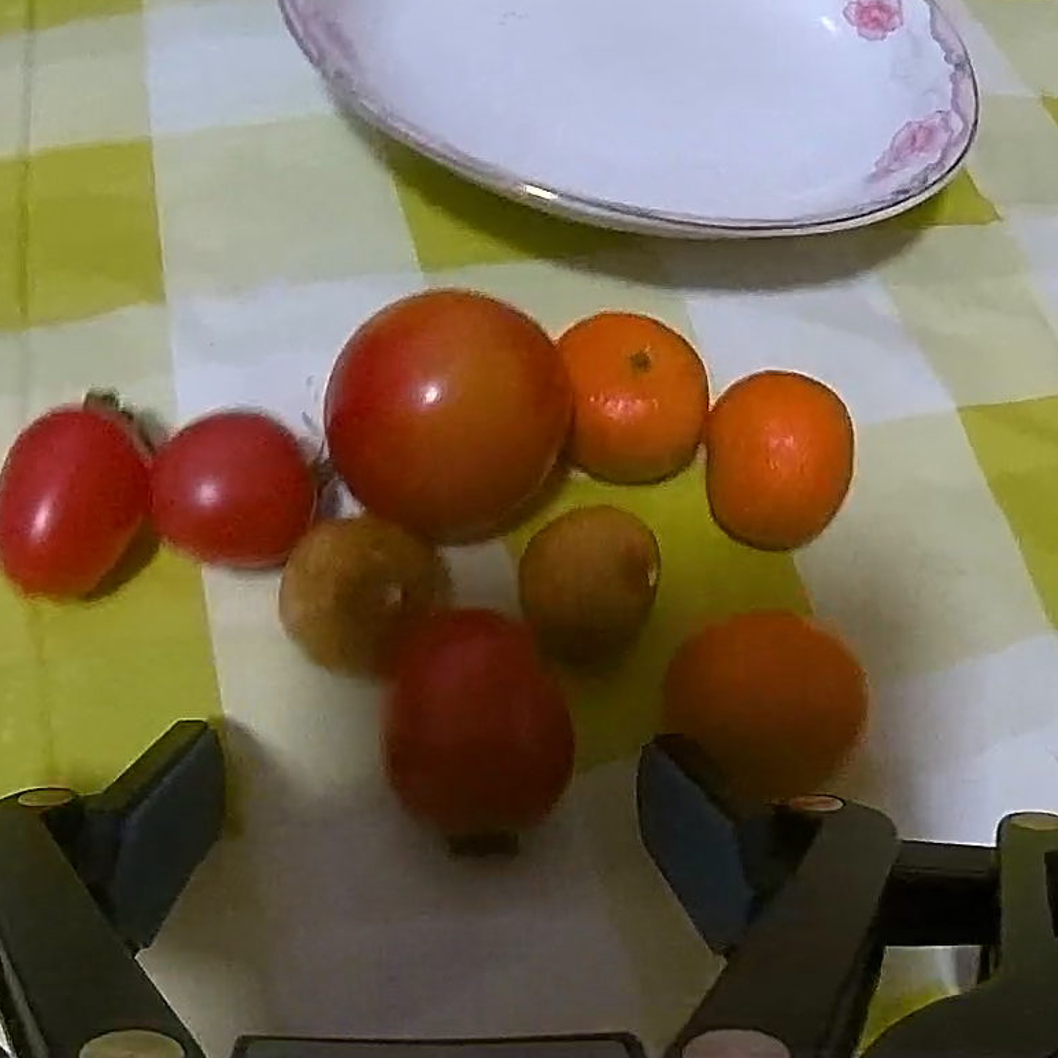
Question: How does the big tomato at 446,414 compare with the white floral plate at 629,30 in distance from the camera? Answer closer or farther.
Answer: closer

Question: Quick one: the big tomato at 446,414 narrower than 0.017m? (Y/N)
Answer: N

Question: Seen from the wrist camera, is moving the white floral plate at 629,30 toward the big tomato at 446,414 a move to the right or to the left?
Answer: left

